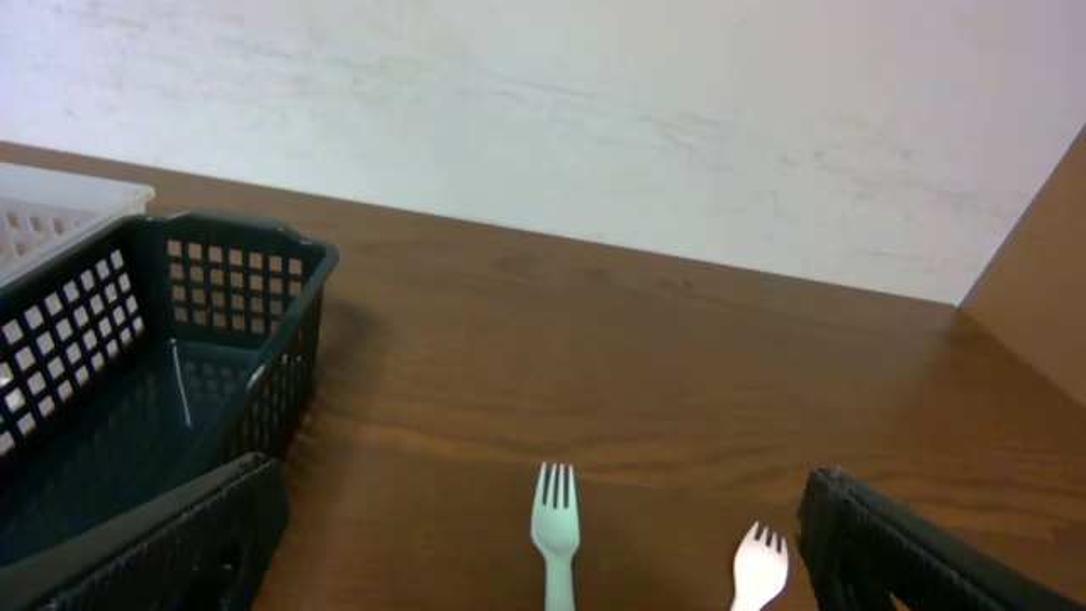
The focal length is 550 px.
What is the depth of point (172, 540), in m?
0.069
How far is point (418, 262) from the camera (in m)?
0.509
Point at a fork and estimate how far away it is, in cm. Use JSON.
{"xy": [555, 528], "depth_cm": 28.7}
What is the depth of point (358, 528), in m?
0.269
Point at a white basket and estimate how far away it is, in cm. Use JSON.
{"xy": [58, 204], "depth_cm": 33.6}
